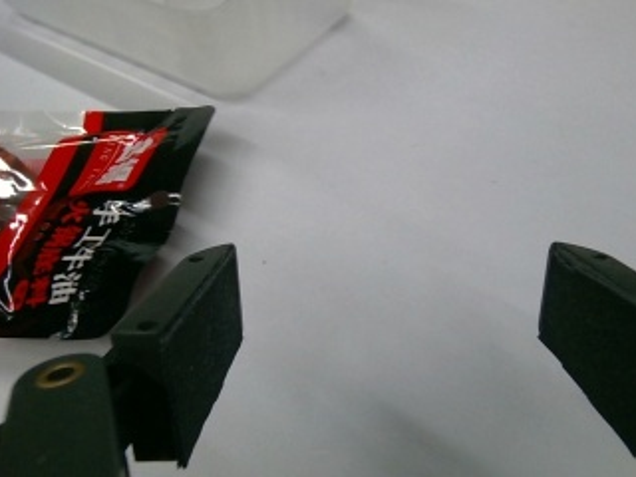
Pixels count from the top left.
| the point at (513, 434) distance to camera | 13.3 centimetres |
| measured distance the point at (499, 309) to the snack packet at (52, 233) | 17.6 centimetres |
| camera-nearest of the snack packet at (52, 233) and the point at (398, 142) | the snack packet at (52, 233) |
